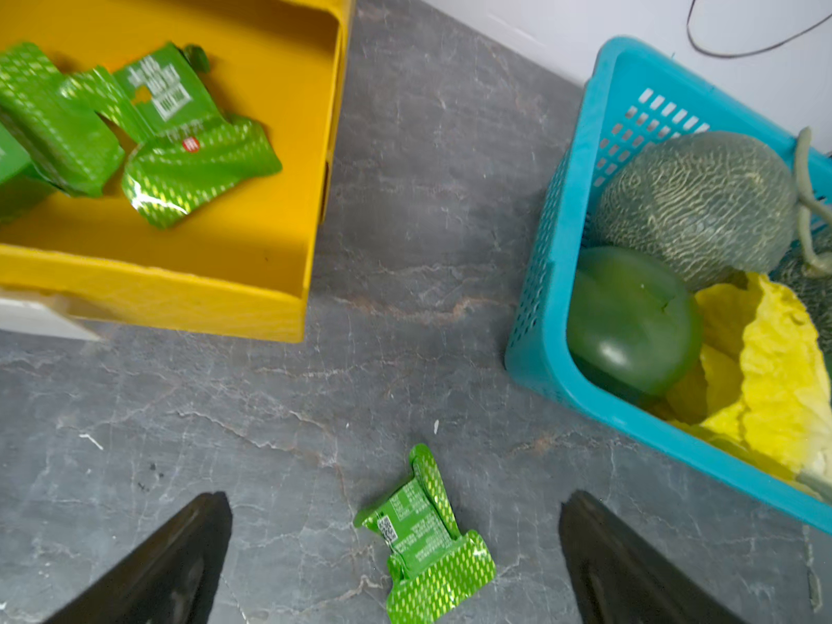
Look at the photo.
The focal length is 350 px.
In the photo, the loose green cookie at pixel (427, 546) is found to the right of the gripper.
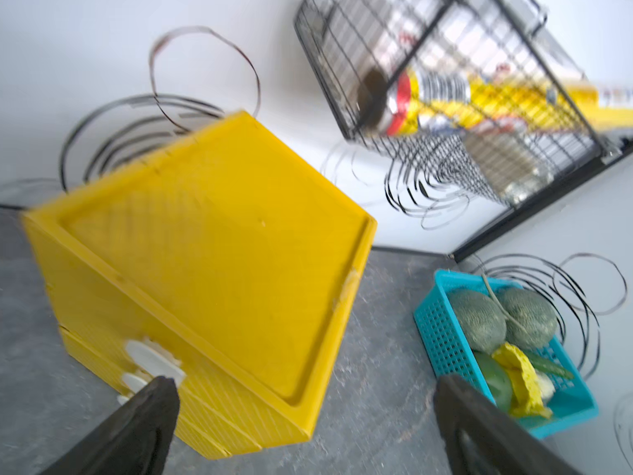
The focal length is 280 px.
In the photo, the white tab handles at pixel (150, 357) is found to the left of the gripper.
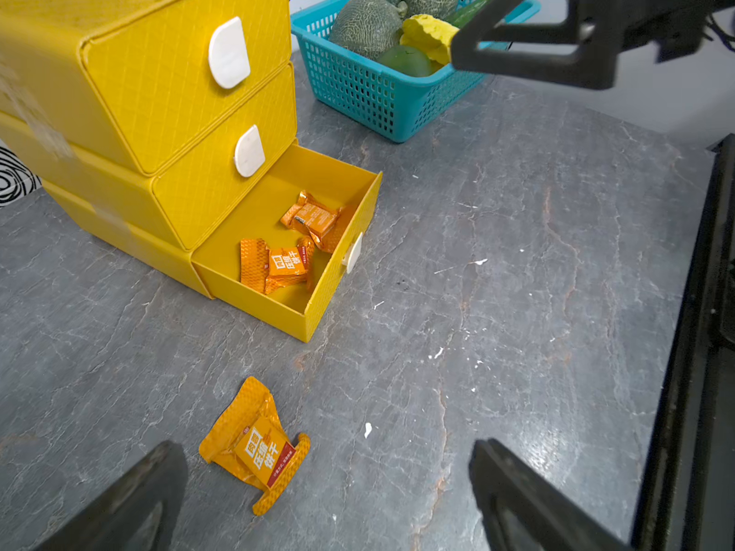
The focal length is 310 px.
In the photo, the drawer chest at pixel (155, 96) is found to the left of the gripper.
